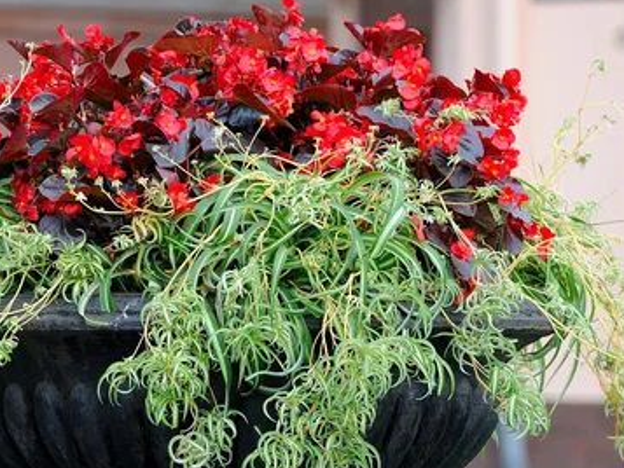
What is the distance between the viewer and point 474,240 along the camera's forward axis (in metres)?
3.83

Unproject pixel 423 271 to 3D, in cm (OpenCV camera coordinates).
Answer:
(19, 6, 363)

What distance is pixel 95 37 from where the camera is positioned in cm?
400

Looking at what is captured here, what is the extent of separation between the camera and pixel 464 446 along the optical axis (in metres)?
3.86

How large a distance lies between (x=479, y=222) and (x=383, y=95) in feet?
1.06

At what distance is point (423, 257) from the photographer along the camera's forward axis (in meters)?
3.67

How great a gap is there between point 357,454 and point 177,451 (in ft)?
0.96

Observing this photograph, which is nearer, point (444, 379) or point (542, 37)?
point (444, 379)

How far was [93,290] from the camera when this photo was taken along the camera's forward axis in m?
3.54

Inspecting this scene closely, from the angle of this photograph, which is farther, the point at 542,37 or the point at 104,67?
the point at 542,37

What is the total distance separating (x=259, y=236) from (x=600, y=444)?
34.2 feet

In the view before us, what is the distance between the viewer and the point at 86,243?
144 inches

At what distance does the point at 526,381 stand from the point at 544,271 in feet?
0.66

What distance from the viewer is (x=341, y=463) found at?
138 inches

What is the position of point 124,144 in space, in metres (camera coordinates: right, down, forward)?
(-0.32, -0.15, 3.70)

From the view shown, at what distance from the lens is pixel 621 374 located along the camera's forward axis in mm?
4046

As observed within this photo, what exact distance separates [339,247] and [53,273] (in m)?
0.48

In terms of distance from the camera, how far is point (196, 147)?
12.3ft

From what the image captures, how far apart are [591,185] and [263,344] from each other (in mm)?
10739

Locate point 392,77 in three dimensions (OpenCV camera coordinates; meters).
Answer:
(0.15, -0.28, 3.97)

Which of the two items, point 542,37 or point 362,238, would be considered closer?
point 362,238
